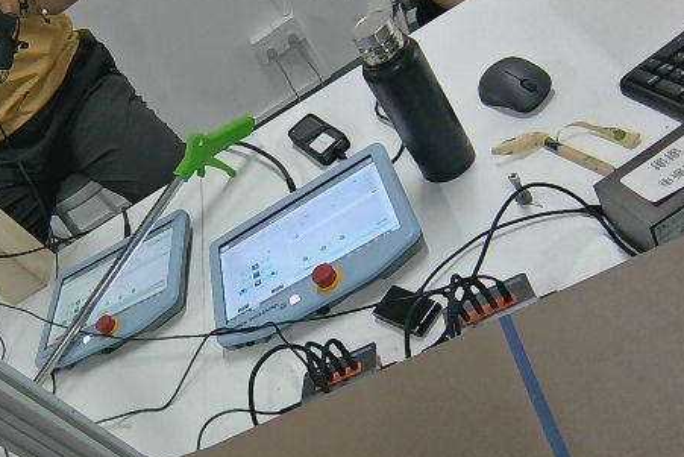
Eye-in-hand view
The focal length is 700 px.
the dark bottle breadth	66 mm
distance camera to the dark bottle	782 mm
